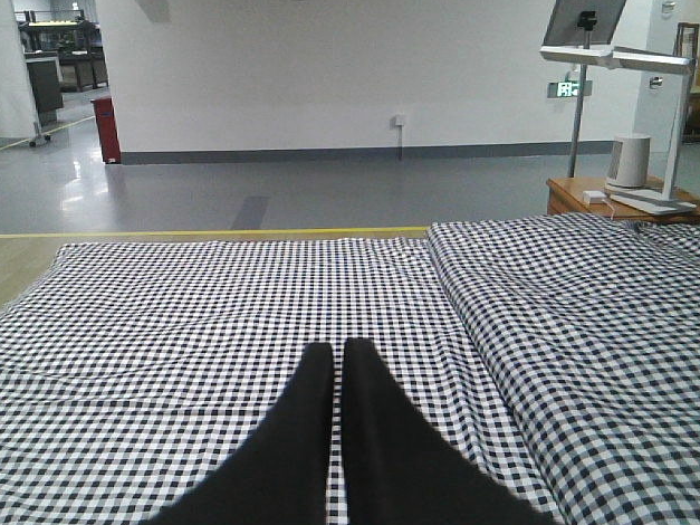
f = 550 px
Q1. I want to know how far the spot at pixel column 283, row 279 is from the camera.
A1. 128.8 cm

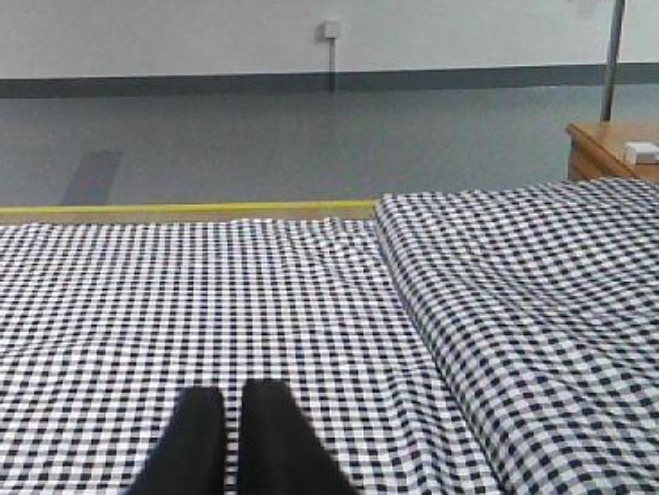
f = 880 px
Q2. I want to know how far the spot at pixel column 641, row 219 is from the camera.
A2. 129.1 cm

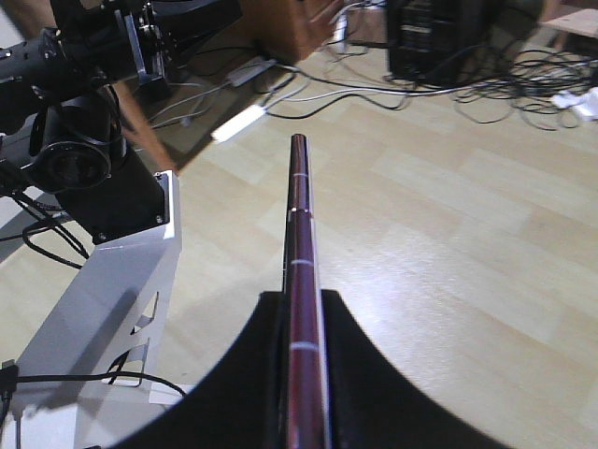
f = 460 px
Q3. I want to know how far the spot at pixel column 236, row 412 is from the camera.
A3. 6.6 cm

